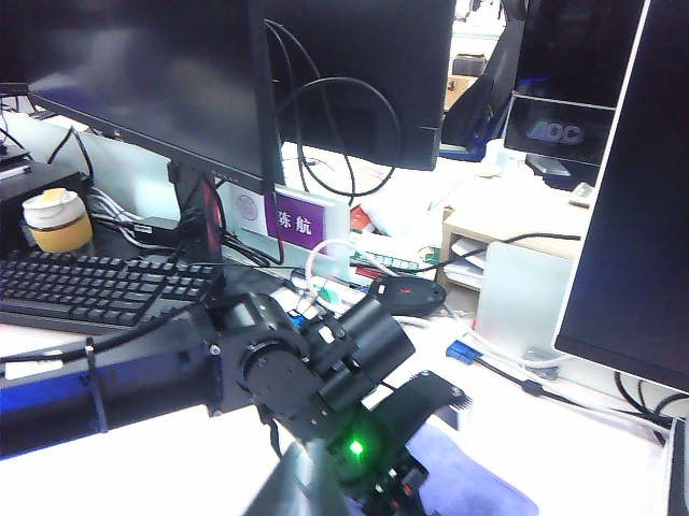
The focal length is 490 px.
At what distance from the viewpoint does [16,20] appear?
0.719 m

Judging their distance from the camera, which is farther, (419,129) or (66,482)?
(419,129)

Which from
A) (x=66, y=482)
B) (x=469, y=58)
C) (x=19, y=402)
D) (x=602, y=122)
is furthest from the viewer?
(x=469, y=58)

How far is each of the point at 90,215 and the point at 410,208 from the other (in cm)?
58.9

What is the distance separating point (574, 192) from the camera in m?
0.774

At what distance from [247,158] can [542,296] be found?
36.8 centimetres

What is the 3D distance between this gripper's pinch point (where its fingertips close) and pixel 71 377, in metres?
0.229

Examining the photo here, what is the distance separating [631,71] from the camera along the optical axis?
298 mm

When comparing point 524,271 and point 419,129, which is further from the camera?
point 419,129

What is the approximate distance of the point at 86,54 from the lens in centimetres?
61.4

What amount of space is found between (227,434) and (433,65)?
0.517m

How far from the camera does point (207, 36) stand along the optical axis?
446 mm

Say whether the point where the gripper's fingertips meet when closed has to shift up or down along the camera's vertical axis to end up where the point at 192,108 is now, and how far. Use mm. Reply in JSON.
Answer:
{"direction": "up", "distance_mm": 191}

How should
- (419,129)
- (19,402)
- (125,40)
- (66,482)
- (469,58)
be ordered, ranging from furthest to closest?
(469,58) > (419,129) > (125,40) > (66,482) > (19,402)

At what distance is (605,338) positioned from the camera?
37.9 centimetres

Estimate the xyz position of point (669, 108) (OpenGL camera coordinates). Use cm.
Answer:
(19.2, 9.0, -29.6)

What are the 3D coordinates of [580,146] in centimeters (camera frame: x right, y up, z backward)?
(30.3, 14.4, -64.7)

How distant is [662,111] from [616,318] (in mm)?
152

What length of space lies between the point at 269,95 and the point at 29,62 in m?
0.533

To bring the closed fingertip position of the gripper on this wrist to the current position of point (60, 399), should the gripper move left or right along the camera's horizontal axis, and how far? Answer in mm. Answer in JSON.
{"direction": "left", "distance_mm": 150}

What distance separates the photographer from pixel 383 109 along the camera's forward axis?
2.304 feet

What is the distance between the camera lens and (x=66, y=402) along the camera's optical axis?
27.2 cm

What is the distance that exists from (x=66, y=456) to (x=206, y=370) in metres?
0.319

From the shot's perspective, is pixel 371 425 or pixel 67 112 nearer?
pixel 371 425

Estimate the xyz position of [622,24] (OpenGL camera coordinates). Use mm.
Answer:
(315, 269, -568)

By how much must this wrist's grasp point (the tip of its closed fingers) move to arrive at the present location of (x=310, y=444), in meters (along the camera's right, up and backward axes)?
(-0.021, -0.105, -0.275)

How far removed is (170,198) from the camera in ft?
2.925
